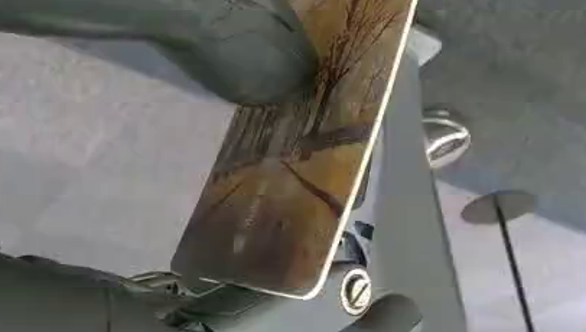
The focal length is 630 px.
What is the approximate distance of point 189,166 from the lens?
1.967 m

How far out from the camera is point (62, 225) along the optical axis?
223.9cm

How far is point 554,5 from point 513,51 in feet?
0.567

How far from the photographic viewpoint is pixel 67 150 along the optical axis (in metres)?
1.820

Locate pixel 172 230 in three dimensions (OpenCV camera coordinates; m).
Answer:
(-0.455, 0.241, 2.359)

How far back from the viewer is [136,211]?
219.1 cm

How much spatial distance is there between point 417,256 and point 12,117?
111.3 centimetres

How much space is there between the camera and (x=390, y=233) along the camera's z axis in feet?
4.023

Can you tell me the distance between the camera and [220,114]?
5.688 feet

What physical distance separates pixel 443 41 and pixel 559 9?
0.280 metres

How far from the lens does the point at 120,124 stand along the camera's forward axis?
1.730 metres

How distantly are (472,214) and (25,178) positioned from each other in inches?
64.92

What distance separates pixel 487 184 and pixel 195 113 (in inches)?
45.75

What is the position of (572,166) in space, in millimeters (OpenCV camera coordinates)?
(1007, 2, 2250)

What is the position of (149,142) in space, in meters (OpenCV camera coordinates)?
(-0.420, -0.070, 1.823)

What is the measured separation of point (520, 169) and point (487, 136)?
315 mm

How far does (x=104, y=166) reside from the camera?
6.282 feet

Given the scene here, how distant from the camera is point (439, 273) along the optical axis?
127.0cm
